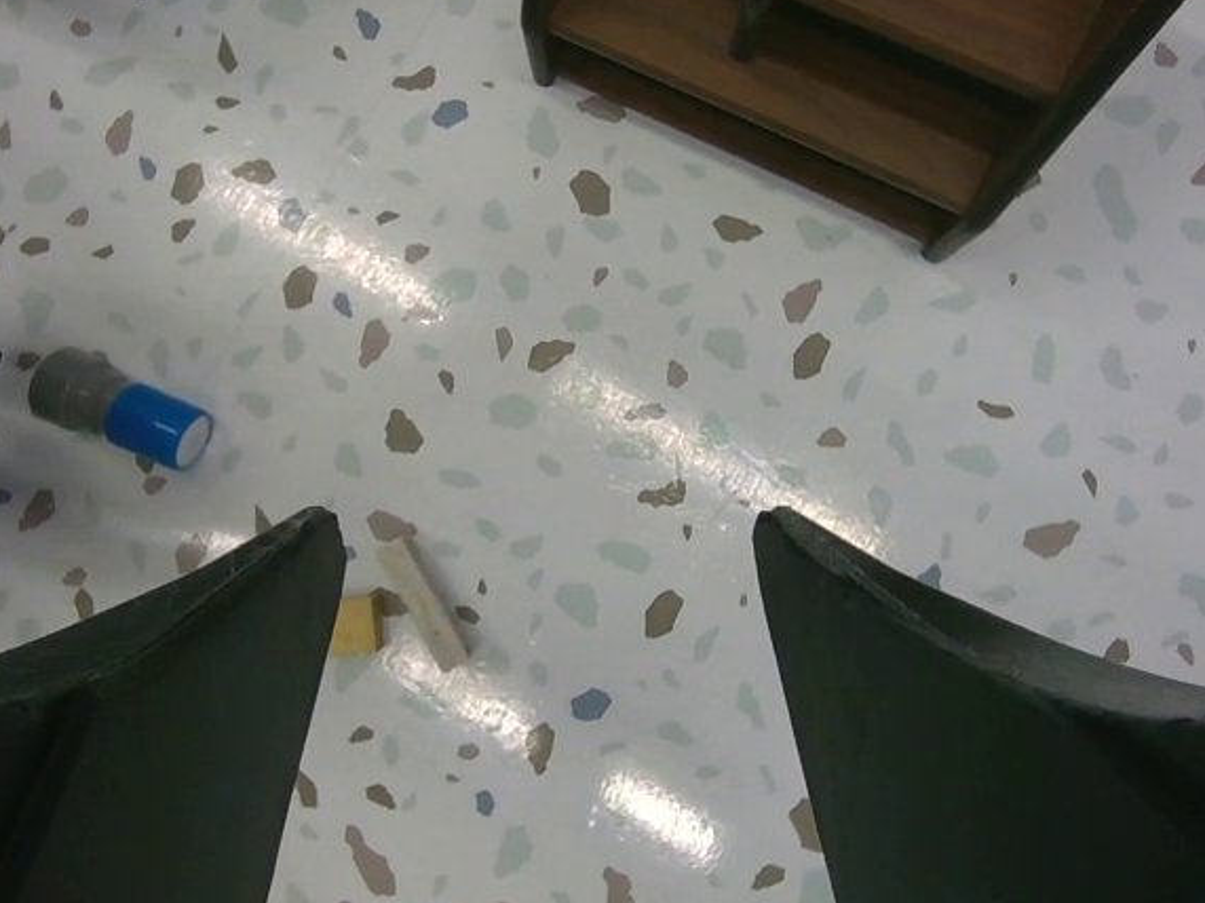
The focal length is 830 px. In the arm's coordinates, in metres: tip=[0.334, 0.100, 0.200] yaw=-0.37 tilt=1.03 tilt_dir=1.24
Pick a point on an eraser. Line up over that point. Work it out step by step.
Eraser: pixel (355, 627)
Where the gripper would land: (583, 540)
Error right in the picture ~ -0.089 m
Error up in the picture ~ -0.033 m
Picture right, in the arm's axes = (cos(yaw), sin(yaw)) = (cos(-0.37), sin(-0.37)) = (0.932, -0.362)
Picture up, in the arm's axes = (-sin(yaw), cos(yaw)) = (0.362, 0.932)
Move = error right * picture right + error up * picture up = -0.089 * (0.932, -0.362) + (-0.033) * (0.362, 0.932) = (-0.095, 0.001) m
New position = tip + move = (0.334, 0.100) + (-0.095, 0.001) = (0.239, 0.101) m
Distance to move = sqrt((-0.095)**2 + 0.001**2) = 0.095 m
Lined up before moving (within 0.02 m)? 0.095 >= 0.02, so no
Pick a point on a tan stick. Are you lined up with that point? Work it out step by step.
Tan stick: pixel (425, 604)
Where the gripper would land: (583, 540)
Error right in the picture ~ -0.059 m
Error up in the picture ~ -0.024 m
Picture right, in the arm's axes = (cos(yaw), sin(yaw)) = (cos(-0.37), sin(-0.37)) = (0.932, -0.362)
Picture up, in the arm's axes = (-sin(yaw), cos(yaw)) = (0.362, 0.932)
Move = error right * picture right + error up * picture up = -0.059 * (0.932, -0.362) + (-0.024) * (0.362, 0.932) = (-0.064, -0.001) m
New position = tip + move = (0.334, 0.100) + (-0.064, -0.001) = (0.270, 0.099) m
Distance to move = sqrt((-0.064)**2 + (-0.001)**2) = 0.064 m
Lined up (within 0.02 m)? 0.064 >= 0.02, so no
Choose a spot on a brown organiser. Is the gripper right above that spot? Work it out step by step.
Brown organiser: pixel (790, 34)
Where the gripper would land: (583, 540)
Error right in the picture ~ 0.079 m
Error up in the picture ~ 0.183 m
Picture right, in the arm's axes = (cos(yaw), sin(yaw)) = (cos(-0.37), sin(-0.37)) = (0.932, -0.362)
Picture up, in the arm's axes = (-sin(yaw), cos(yaw)) = (0.362, 0.932)
Move = error right * picture right + error up * picture up = 0.079 * (0.932, -0.362) + 0.183 * (0.362, 0.932) = (0.140, 0.142) m
New position = tip + move = (0.334, 0.100) + (0.140, 0.142) = (0.474, 0.242) m
Distance to move = sqrt(0.140**2 + 0.142**2) = 0.199 m
Lined up (within 0.02 m)? 0.199 >= 0.02, so no
